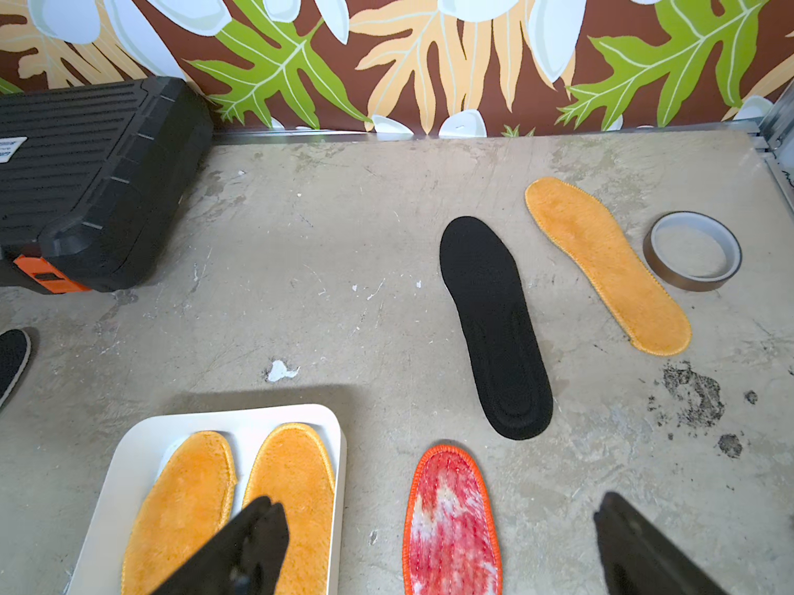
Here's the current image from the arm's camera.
Edge to edge, how wide is the black insole at (496, 326)?
A. 103 mm
B. 66 mm
B
Find the depth of the tape roll at (691, 249).
A. 173 mm
B. 377 mm
C. 79 mm
D. 823 mm
B
